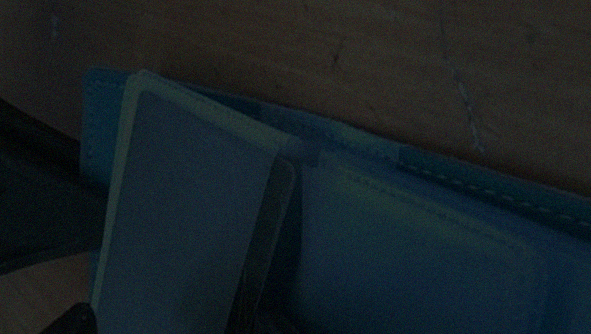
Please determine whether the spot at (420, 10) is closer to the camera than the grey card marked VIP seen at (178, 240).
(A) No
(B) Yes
(B)
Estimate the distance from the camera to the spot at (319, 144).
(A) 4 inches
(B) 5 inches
(B)
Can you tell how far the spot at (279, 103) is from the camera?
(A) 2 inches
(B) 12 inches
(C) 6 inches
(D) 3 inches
(C)
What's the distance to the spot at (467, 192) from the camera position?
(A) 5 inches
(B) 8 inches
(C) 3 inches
(A)
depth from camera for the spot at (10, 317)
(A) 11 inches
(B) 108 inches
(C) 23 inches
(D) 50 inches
(A)
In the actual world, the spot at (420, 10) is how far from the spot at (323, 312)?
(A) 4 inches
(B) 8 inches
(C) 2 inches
(C)
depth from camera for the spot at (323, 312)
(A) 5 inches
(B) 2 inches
(A)
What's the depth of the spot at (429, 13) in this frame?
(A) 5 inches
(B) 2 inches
(A)
